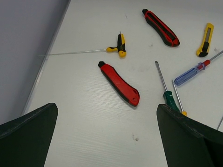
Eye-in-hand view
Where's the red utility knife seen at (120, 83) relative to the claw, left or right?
Right
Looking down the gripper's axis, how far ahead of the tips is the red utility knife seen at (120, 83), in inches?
8.8 in
